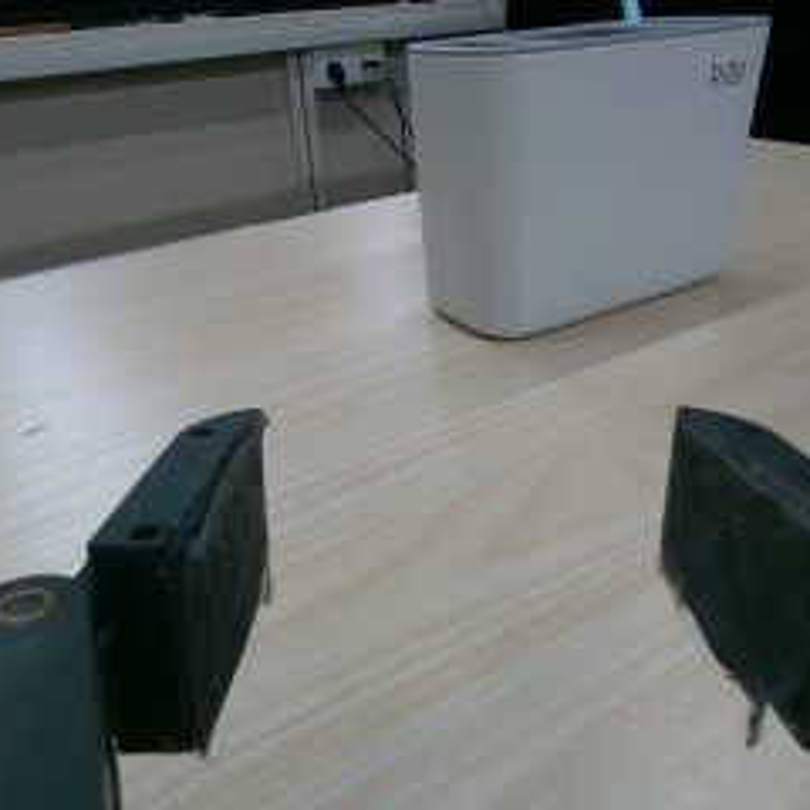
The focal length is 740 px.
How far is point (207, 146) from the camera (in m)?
1.47
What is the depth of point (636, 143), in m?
0.28
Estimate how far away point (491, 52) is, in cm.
25.1
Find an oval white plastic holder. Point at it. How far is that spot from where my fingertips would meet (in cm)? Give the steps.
Where the fingertips would meet: at (470, 453), depth ≈ 11.4 cm
Oval white plastic holder: at (585, 119), depth ≈ 26.7 cm
Ahead = object depth - fingertip depth = 26.7 - 11.4 = 15.3 cm
Right of the fingertips ≈ 5.5 cm
Down from the fingertips ≈ -11.2 cm
Distance = sqrt(ahead^2 + right^2 + down^2) = sqrt(15.3^2 + 5.5^2 + (-11.2)^2) = 19.7 cm
